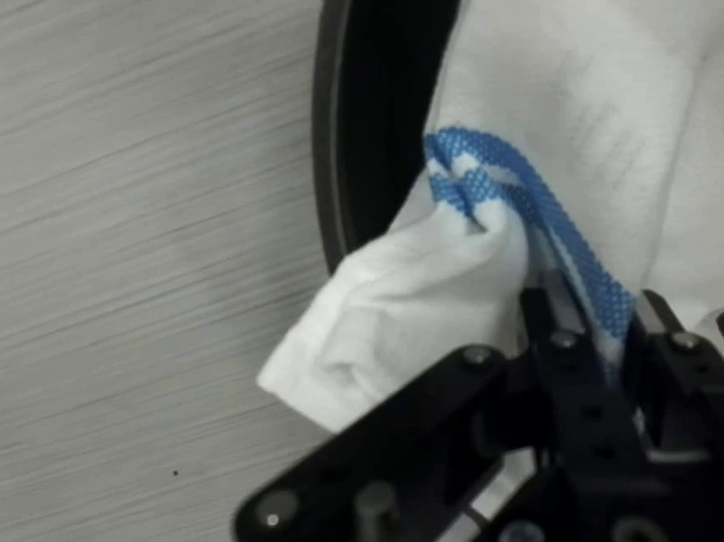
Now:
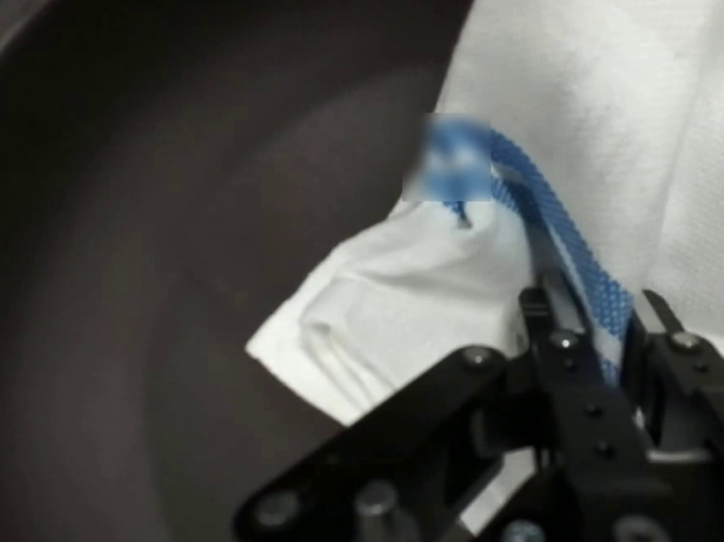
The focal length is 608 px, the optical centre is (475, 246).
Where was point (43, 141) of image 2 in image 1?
out of view
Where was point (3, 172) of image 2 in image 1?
out of view
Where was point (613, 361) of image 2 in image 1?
moved
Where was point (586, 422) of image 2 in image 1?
on the gripper
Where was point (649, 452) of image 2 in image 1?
on the gripper
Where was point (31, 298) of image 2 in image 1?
out of view
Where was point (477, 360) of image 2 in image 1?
on the gripper
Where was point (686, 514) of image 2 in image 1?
on the gripper
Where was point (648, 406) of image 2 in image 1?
on the gripper
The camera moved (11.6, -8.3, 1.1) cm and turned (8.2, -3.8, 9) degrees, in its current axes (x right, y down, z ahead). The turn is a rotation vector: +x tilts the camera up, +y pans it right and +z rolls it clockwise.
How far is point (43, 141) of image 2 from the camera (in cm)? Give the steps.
Same point in image 1: out of view, so can't triangulate
Depth by eye: about 14.7 cm
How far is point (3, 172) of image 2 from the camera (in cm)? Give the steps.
Same point in image 1: out of view, so can't triangulate
Depth by eye: about 14.4 cm
